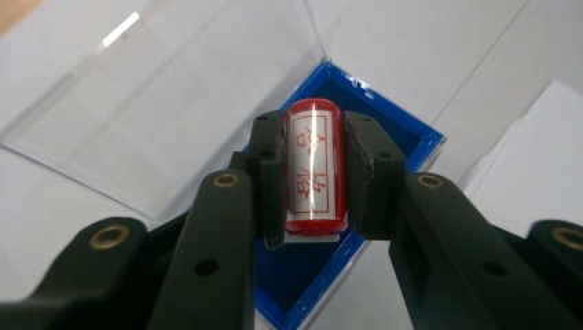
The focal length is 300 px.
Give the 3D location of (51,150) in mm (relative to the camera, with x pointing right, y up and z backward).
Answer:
(-161, 9, -199)

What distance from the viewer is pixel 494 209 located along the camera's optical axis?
0.161m

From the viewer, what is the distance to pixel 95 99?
0.208 meters

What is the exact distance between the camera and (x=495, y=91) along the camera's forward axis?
7.21 inches

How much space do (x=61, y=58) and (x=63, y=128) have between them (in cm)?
6.1

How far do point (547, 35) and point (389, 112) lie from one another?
0.408 feet

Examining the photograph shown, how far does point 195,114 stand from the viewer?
19.8 centimetres

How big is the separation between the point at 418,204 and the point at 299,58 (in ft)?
0.519

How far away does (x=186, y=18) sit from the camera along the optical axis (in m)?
0.223

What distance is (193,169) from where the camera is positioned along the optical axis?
18.6 cm

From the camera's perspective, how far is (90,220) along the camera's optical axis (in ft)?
0.597

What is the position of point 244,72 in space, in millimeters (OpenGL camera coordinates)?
(-32, 63, -204)

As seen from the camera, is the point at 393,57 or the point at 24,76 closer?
the point at 393,57

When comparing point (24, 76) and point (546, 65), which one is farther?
point (24, 76)

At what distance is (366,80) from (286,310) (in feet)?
0.474

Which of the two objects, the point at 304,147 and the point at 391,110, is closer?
the point at 304,147

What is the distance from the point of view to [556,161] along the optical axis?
16.6 centimetres

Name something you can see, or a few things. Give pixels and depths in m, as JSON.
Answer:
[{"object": "blue tray", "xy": [418, 140], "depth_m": 0.164}]
